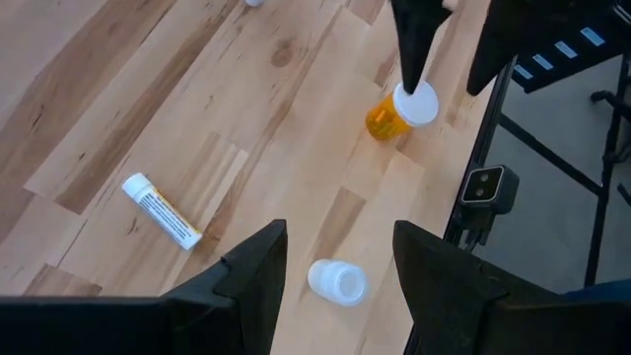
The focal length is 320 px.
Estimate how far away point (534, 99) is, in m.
1.608
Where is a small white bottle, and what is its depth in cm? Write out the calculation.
Position in the image: (337, 281)
Opposite edges: (331, 302), (345, 261)
Size in pixels = sqrt((345 - 331)**2 + (302 - 261)**2) = 43 px
Real size ~ 3.5 cm
Depth = focal length * real size / size in pixels = 320 * 3.5 / 43 = 26.0 cm
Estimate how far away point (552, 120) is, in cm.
162.4
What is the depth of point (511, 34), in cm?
19.3
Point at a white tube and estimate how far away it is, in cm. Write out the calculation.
Position in the image: (163, 211)
Opposite edges: (128, 177), (195, 244)
Size in pixels = sqrt((195 - 128)**2 + (244 - 177)**2) = 95 px
Real size ~ 7.5 cm
Depth = focal length * real size / size in pixels = 320 * 7.5 / 95 = 25.3 cm
